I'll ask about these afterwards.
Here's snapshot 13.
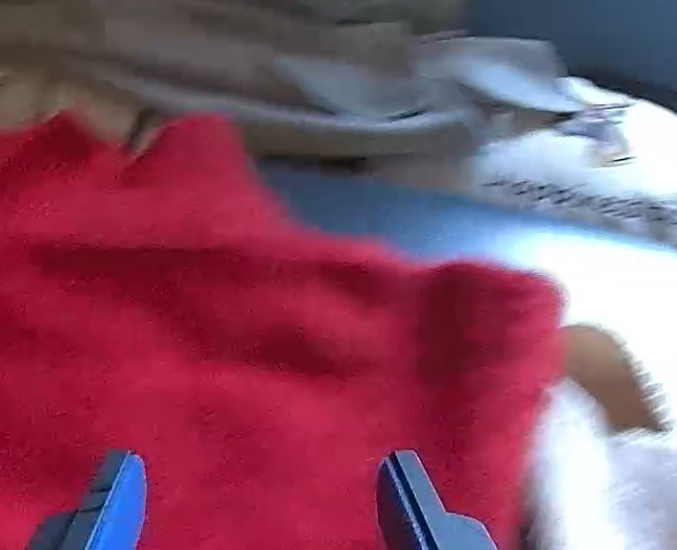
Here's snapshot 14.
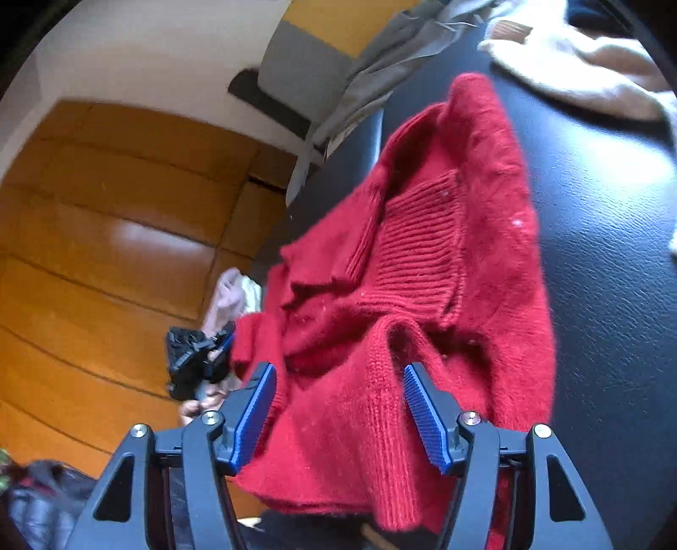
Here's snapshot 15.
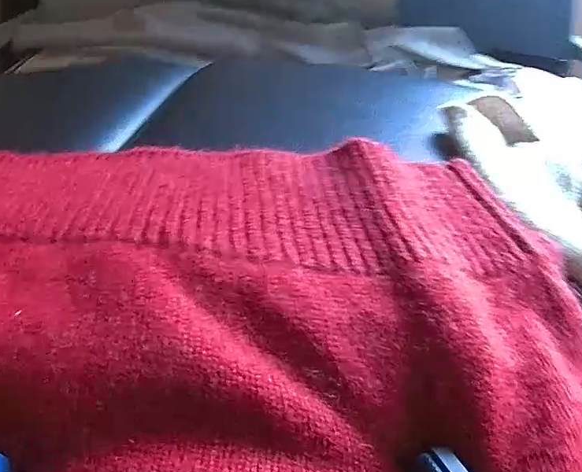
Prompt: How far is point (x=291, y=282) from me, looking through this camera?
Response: Point (x=291, y=282) sits about 13.1 centimetres away.

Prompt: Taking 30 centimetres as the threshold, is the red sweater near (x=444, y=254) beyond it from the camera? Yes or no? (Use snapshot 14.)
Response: no

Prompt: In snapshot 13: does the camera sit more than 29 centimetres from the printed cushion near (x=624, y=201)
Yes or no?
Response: yes

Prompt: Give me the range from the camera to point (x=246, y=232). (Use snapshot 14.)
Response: About 129.6 centimetres.

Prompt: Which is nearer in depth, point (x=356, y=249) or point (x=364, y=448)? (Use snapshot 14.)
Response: Looks like point (x=364, y=448).

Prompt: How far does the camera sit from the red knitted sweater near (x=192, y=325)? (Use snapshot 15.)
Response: The depth is 11.5 centimetres.

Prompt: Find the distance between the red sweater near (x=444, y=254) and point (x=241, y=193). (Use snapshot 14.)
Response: Close to 142.4 centimetres.

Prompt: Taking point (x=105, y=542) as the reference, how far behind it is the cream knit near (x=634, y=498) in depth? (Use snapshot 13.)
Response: Close to 9.8 centimetres.

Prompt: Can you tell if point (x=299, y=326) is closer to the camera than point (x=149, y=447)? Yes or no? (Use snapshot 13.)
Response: no

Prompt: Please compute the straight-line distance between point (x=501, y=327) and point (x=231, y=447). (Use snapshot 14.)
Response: roughly 11.3 centimetres

